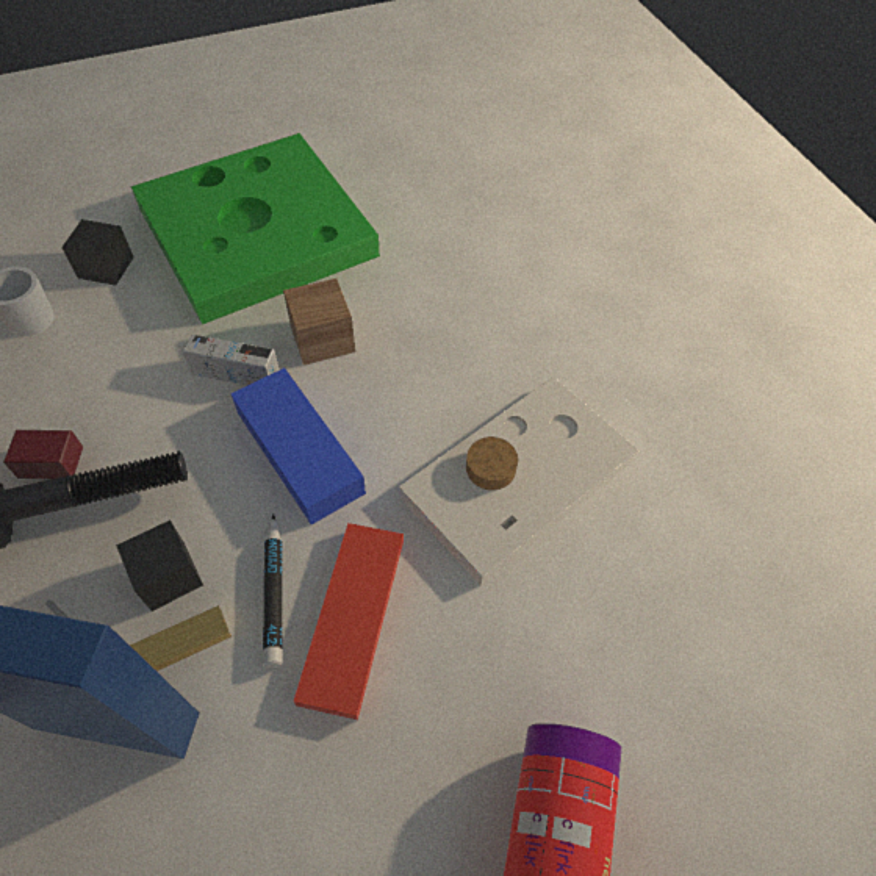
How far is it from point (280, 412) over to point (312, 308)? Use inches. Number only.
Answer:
3.1
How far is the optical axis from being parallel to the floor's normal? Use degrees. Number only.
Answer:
33
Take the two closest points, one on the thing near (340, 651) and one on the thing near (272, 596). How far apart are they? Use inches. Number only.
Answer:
0.5
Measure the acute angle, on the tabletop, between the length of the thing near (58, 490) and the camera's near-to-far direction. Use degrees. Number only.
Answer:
72
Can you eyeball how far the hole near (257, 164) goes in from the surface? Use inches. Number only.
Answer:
0.2
